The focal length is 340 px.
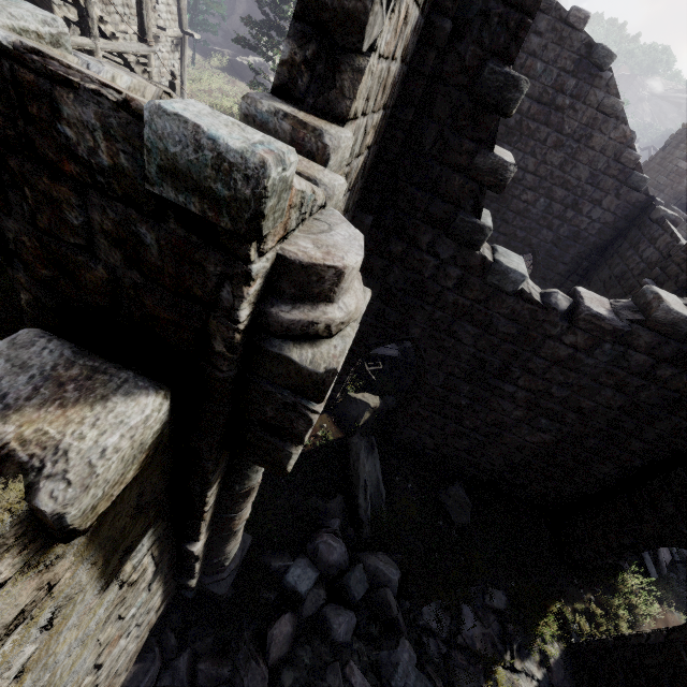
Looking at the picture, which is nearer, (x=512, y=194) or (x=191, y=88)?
(x=512, y=194)

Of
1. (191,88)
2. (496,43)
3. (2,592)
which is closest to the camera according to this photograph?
(2,592)

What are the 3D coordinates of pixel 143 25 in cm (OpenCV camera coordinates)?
(-645, -1026, 1107)

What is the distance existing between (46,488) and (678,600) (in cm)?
1550

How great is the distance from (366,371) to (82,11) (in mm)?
12799

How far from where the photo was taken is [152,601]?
439cm

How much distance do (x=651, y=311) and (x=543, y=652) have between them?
7.98 metres

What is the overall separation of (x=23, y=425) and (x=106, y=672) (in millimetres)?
4269

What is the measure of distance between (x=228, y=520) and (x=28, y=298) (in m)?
3.07

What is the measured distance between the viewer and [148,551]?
10.1 ft

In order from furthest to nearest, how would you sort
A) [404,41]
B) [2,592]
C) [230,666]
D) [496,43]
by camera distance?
[230,666] > [496,43] > [404,41] > [2,592]

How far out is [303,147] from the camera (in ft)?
8.31

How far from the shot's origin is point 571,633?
8.32m

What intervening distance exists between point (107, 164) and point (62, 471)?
1160mm

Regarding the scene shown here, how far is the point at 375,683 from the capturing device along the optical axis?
6121mm

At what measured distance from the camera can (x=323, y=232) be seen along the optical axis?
189 centimetres

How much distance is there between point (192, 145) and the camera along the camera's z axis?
44.2 inches

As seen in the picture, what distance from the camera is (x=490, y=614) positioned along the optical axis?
816 centimetres

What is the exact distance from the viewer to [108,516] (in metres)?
1.94

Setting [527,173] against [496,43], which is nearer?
[496,43]

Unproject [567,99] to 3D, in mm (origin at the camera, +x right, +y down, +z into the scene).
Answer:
(7508, -8192, 11523)

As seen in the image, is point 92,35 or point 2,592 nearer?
point 2,592

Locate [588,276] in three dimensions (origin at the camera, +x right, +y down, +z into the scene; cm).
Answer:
(1007, -276, 1411)
